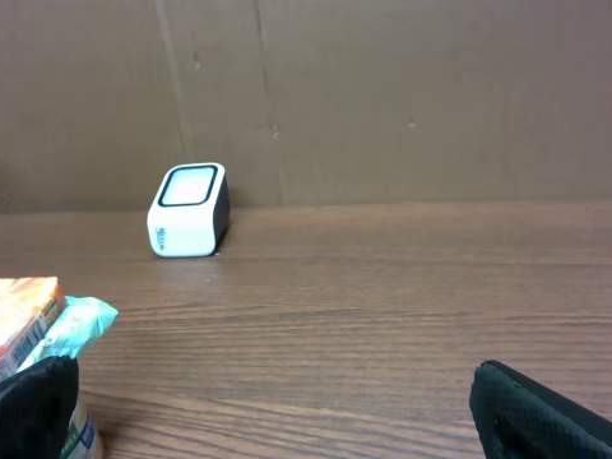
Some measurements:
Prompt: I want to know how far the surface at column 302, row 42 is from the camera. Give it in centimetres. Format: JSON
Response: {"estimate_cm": 54.7}

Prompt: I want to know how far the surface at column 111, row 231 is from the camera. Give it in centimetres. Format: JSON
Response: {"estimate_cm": 63.0}

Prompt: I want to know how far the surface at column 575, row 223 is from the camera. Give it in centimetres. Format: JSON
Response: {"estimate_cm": 51.9}

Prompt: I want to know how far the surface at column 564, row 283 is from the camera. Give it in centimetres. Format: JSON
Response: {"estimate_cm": 41.5}

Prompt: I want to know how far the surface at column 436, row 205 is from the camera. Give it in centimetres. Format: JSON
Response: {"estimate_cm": 60.1}

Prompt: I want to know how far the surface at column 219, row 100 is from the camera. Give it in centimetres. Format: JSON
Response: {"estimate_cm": 59.8}

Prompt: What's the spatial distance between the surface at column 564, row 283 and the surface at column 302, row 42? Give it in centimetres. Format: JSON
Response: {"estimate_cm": 41.4}

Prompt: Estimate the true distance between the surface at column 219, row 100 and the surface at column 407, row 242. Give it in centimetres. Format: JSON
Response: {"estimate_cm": 33.4}

